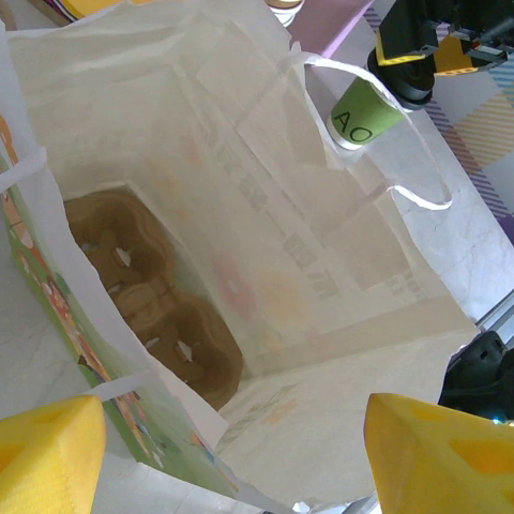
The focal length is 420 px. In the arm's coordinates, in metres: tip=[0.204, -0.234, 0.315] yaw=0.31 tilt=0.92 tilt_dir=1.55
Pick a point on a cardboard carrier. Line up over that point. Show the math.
Cardboard carrier: pixel (151, 300)
Where the gripper would land: (92, 432)
Error right in the picture ~ 0.032 m
Error up in the picture ~ 0.103 m
Picture right, in the arm's axes = (cos(yaw), sin(yaw)) = (cos(0.31), sin(0.31)) = (0.952, 0.305)
Picture up, in the arm's axes = (-sin(yaw), cos(yaw)) = (-0.305, 0.952)
Move = error right * picture right + error up * picture up = 0.032 * (0.952, 0.305) + 0.103 * (-0.305, 0.952) = (-0.001, 0.108) m
Target = tip + move = (0.204, -0.234) + (-0.001, 0.108) = (0.203, -0.126) m
Distance to move = sqrt((-0.001)**2 + 0.108**2) = 0.108 m
Lined up before moving (within 0.02 m)? 0.108 >= 0.02, so no
